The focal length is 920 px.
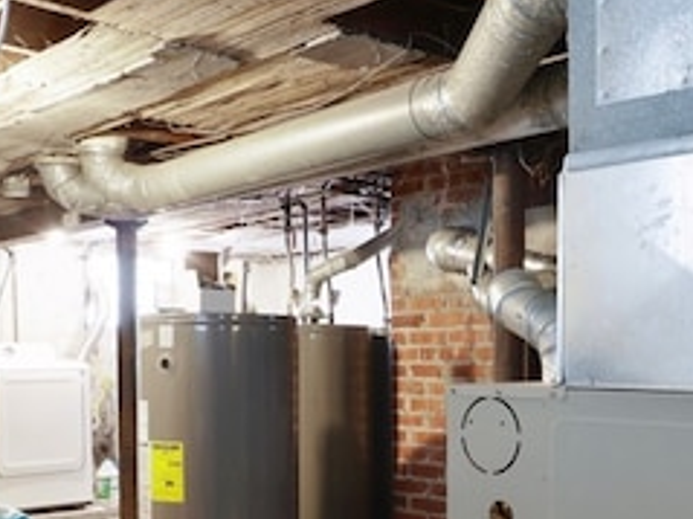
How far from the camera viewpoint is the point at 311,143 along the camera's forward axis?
298 cm

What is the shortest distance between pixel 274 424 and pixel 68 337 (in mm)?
5065

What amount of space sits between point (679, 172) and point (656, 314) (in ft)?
0.74

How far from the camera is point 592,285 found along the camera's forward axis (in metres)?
1.51

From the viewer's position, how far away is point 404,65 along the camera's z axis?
10.2 ft

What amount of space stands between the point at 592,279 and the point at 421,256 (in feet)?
9.09

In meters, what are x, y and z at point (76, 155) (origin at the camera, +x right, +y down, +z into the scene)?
(-1.13, -0.43, 4.20)

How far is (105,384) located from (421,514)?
460 centimetres

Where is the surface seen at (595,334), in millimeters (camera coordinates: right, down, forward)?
(423, 128, 1501)

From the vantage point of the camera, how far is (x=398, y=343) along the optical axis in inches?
173

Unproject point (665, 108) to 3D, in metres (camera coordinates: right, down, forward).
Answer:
(0.51, -0.24, 1.43)

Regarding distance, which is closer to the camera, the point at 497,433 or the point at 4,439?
the point at 497,433

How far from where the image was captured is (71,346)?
26.6 ft

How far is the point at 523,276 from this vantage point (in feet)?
8.07

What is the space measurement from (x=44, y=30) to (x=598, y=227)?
82.3 inches

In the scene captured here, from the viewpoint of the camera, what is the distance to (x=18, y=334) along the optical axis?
7895 mm

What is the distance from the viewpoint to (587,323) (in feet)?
4.97

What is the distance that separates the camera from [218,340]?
3421 millimetres

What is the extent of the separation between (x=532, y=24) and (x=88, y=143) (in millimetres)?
2528
